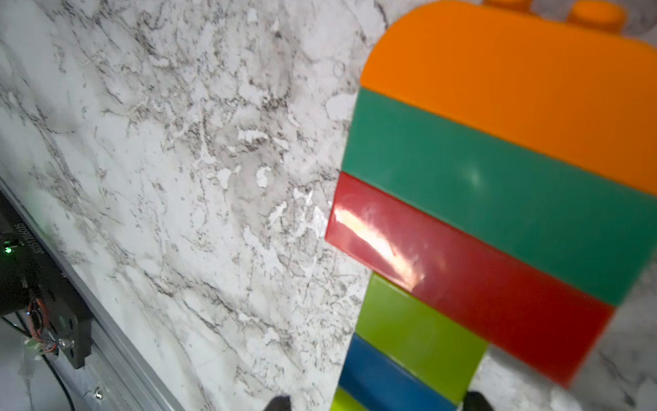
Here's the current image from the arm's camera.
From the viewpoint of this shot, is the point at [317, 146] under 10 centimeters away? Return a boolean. false
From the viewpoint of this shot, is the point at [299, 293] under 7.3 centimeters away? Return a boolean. false
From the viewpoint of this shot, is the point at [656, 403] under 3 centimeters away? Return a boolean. false
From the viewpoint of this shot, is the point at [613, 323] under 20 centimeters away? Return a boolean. true
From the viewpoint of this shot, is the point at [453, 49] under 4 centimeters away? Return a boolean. false
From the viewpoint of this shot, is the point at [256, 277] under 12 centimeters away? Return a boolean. false
